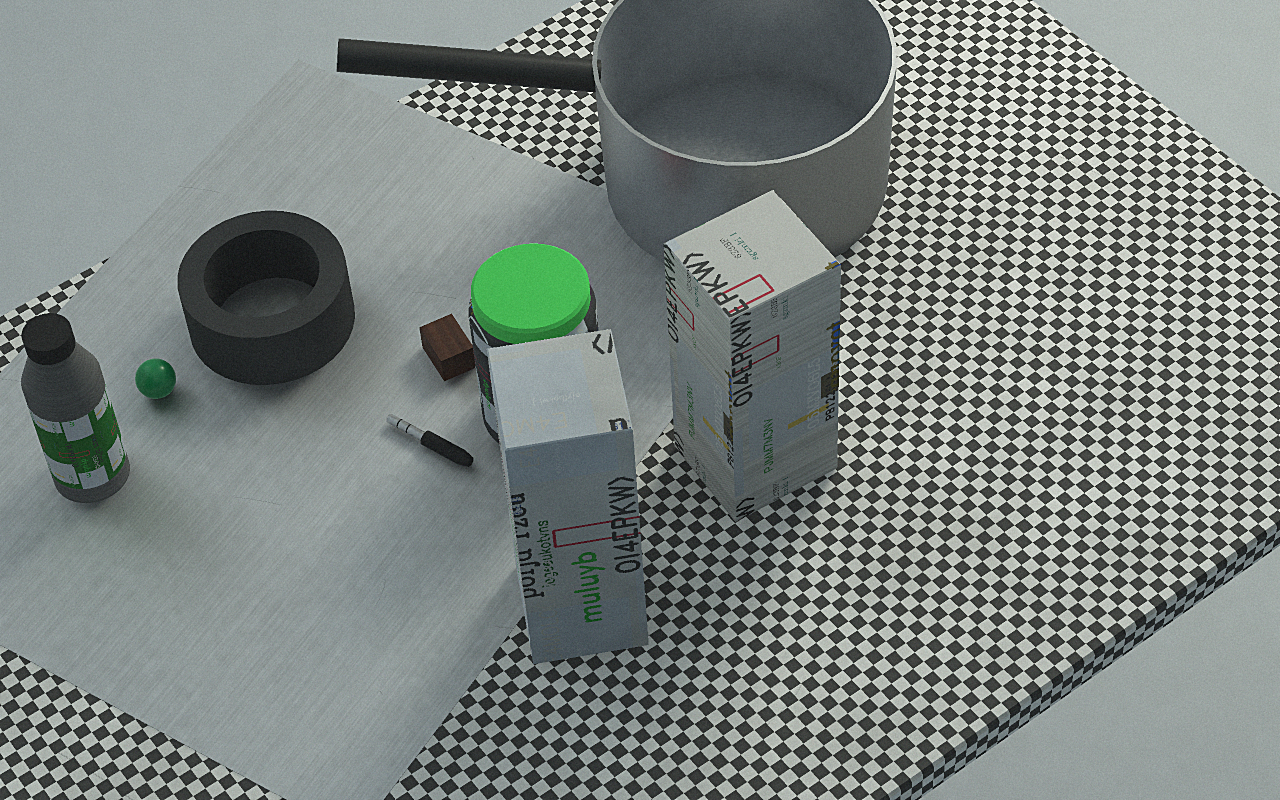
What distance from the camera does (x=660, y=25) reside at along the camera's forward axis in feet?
6.306

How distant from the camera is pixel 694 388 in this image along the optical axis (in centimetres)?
169.7

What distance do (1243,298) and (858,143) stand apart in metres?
0.276

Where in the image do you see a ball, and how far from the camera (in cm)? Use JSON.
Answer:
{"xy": [155, 378], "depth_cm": 180.6}

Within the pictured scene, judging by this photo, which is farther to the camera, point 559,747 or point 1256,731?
point 1256,731

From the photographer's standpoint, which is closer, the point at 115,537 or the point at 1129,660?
the point at 115,537

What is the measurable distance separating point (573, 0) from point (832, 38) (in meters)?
1.111

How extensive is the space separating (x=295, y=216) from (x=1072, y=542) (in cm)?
55.3

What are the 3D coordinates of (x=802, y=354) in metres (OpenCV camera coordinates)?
(0.096, -0.027, 1.656)

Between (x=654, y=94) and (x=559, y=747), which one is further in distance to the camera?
(x=654, y=94)

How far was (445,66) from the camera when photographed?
1.824m

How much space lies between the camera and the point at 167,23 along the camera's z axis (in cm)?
300.8

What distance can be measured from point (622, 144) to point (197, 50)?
4.148 feet

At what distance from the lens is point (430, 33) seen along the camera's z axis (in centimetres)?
298.1

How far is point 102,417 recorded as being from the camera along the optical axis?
172.7 centimetres

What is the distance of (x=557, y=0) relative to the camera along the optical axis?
118.27 inches

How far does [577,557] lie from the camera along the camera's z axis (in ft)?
5.268

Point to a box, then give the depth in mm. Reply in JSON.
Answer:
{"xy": [754, 353], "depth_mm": 1627}

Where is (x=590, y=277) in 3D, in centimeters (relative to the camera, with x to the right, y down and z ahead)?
(-3.3, -8.2, 187.5)
